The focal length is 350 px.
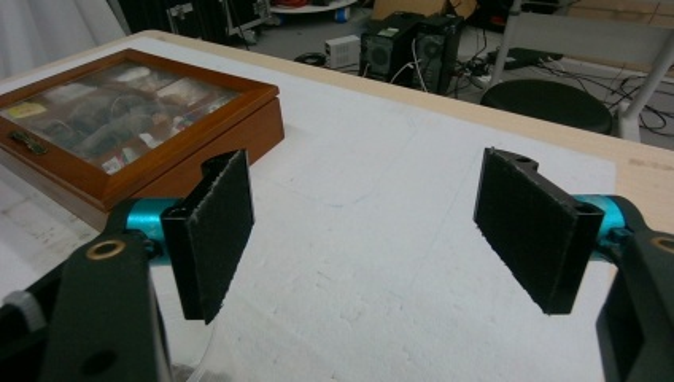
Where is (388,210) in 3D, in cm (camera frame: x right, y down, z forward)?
(4.6, 1.8, 30.9)

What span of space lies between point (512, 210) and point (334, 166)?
0.269m

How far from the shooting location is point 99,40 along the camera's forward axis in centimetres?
159.3

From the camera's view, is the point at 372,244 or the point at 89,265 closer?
the point at 89,265

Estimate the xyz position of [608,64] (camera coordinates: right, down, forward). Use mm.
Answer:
(1573, -730, 1990)

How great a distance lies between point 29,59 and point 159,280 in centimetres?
173.3

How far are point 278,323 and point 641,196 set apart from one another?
34.6 centimetres

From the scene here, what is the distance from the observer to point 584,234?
0.234 feet

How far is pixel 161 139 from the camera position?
12.29 inches

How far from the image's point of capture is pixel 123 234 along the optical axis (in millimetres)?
76

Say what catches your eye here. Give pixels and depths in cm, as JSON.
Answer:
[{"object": "box", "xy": [135, 120], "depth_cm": 33.8}]

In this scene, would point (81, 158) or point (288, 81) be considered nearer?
point (81, 158)

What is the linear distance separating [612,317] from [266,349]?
0.199 meters

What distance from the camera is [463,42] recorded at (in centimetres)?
230.2

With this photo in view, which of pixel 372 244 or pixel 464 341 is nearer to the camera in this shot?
pixel 464 341

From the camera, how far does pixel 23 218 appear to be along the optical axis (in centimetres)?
31.4

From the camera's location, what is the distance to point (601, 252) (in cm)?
7.7

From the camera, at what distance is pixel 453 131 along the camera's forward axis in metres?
0.396
